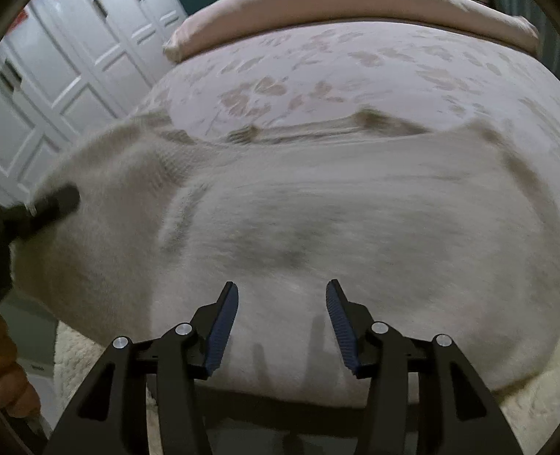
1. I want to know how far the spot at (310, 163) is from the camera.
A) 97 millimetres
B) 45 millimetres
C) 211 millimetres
C) 211 millimetres
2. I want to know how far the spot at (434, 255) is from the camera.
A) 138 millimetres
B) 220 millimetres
A) 138 millimetres
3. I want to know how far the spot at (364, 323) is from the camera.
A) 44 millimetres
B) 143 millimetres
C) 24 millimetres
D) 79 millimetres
D) 79 millimetres
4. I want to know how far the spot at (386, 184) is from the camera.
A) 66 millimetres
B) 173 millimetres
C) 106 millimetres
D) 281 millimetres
B) 173 millimetres
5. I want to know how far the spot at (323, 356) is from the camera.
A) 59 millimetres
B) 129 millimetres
B) 129 millimetres
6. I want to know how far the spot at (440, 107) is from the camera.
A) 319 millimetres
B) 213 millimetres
B) 213 millimetres
